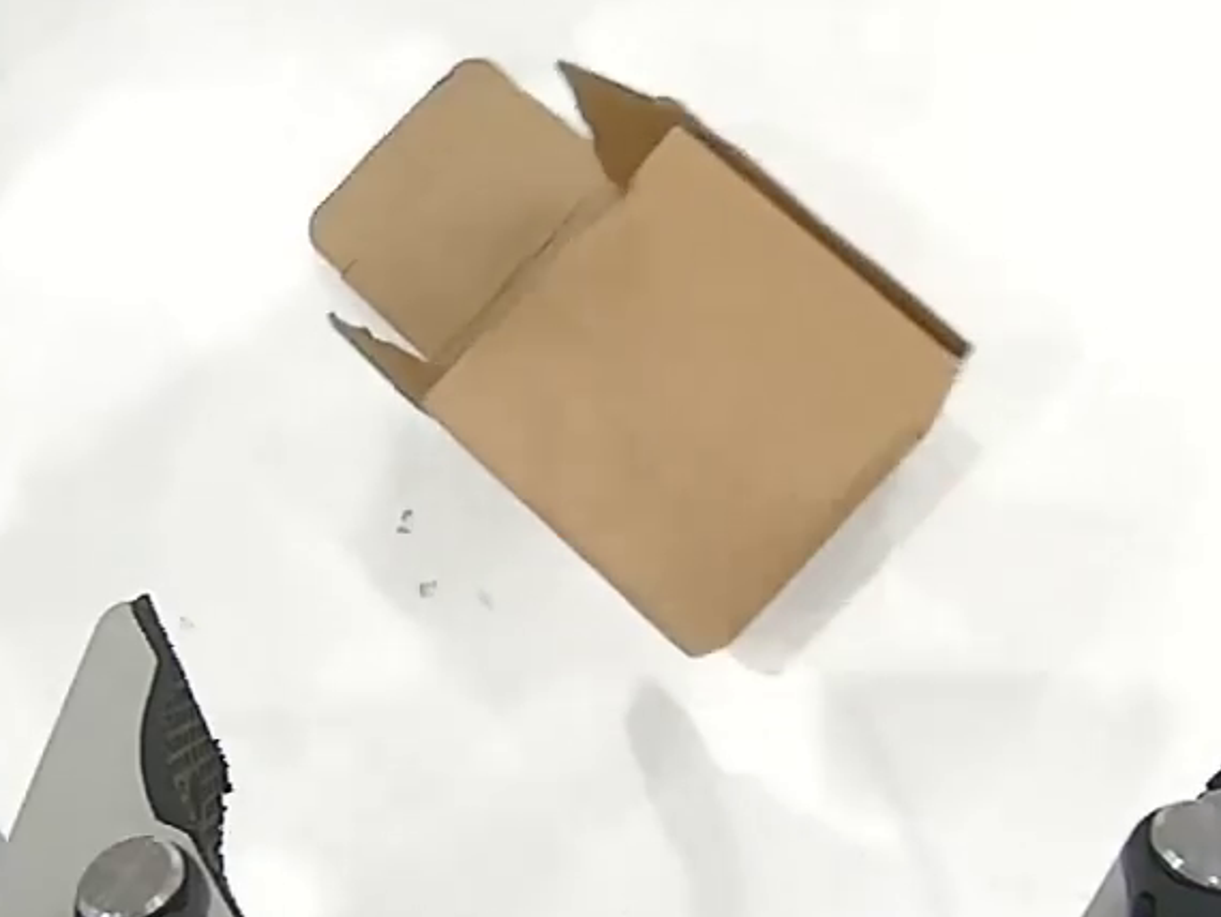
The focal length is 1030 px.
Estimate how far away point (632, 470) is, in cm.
21.0
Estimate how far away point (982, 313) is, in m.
0.285
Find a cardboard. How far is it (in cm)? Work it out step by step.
Location: (635, 328)
Edge pixels: (487, 465), (759, 170)
Apparent size = sqrt((759 - 487)^2 + (465 - 170)^2) = 401 px
True size: about 8.4 cm
Depth = focal length * true size / apparent size = 1030 * 8.4 / 401 = 21.6 cm
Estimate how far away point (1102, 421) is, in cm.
27.8
